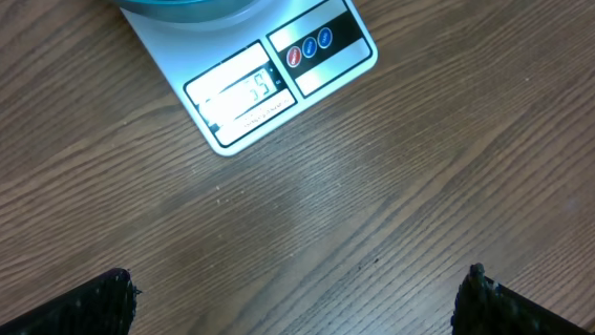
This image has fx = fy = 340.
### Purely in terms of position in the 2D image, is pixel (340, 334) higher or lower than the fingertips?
Lower.

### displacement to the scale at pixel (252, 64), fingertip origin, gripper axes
Left by 36 millimetres / up by 30 millimetres / forward by 195 millimetres.

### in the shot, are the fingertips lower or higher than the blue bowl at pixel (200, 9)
Lower.

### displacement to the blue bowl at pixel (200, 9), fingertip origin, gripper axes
Left by 60 millimetres / up by 68 millimetres / forward by 155 millimetres.

